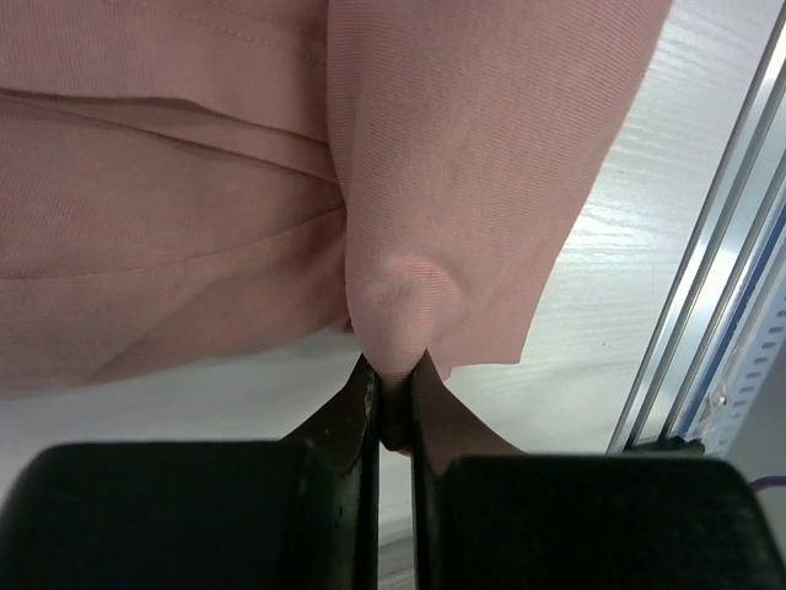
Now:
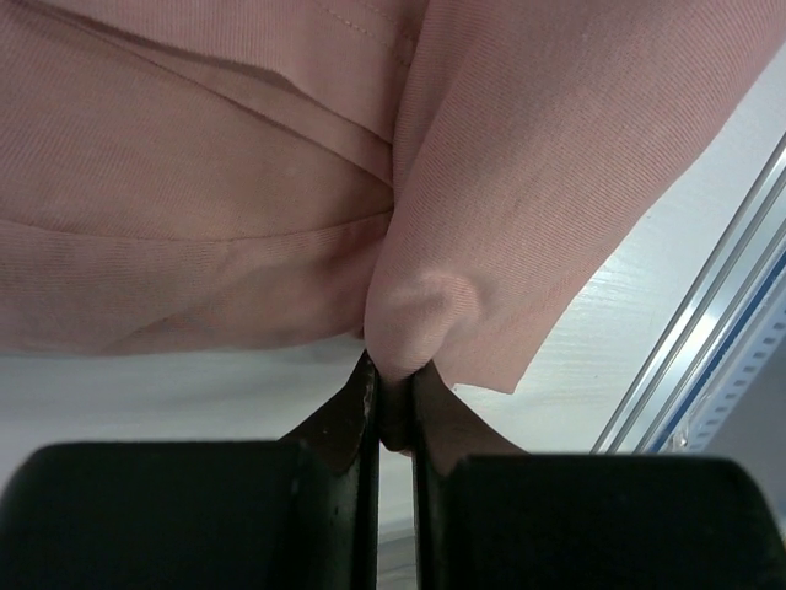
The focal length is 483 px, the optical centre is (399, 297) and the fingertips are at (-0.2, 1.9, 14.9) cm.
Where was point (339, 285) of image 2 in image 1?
[306, 285]
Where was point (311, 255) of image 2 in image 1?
[267, 261]
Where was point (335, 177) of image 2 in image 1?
[277, 184]
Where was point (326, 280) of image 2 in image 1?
[290, 283]
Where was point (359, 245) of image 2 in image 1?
[316, 244]
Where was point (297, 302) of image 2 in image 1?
[266, 307]
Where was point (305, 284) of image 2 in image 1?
[269, 289]
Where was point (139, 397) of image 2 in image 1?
[137, 419]
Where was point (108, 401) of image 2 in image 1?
[108, 426]
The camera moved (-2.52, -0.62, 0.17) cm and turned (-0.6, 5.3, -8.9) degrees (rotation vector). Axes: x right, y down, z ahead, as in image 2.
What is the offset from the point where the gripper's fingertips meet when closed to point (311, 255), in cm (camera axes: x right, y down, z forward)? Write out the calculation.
Match in image 1: (267, 261)
Lens distortion: small
Without the rotation = (267, 261) rotated by (0.6, -5.3, 8.9) degrees = (225, 231)
Parallax in x = 225 - 311 = -86 px
Pixels from centre = 225 - 399 = -174 px
Depth = (focal length × move right - pixels from centre × move ahead) / parallax = (483 × (-2.52) - (-174) × 0.17) / (-86) = (-1217.16 - (-29.58)) / (-86) = -1187.58 / (-86) = 13.8 cm
Right of the camera = (x - centre x) × depth / focal length = (311 - 399) × 13.8 / 483 = -2.5 cm
Down from the camera = (y - centre y) × depth / focal length = (255 - 297) × 13.8 / 483 = -1.2 cm
Offset = (right, down, depth) - fingertips = (-2.5, -1.2, 13.8) - (-0.2, 1.9, 14.9) = (-2.3, -3.1, -1.1) cm
Would closing now pinch that exact spot? no
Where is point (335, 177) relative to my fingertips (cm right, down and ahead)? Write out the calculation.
Match in image 1: (277, 184)
Lens distortion: small
Without the rotation = (277, 184) rotated by (0.6, -5.3, 8.9) degrees = (248, 154)
Parallax in x = 248 - 335 = -87 px
Pixels from centre = 248 - 399 = -151 px
Depth = (focal length × move right - pixels from centre × move ahead) / parallax = (483 × (-2.52) - (-151) × 0.17) / (-87) = (-1217.16 - (-25.67)) / (-87) = -1191.49 / (-87) = 13.7 cm
Right of the camera = (x - centre x) × depth / focal length = (335 - 399) × 13.7 / 483 = -1.8 cm
Down from the camera = (y - centre y) × depth / focal length = (177 - 297) × 13.7 / 483 = -3.4 cm
Offset = (right, down, depth) - fingertips = (-1.8, -3.4, 13.7) - (-0.2, 1.9, 14.9) = (-1.6, -5.3, -1.2) cm
Would closing now pinch that exact spot? no
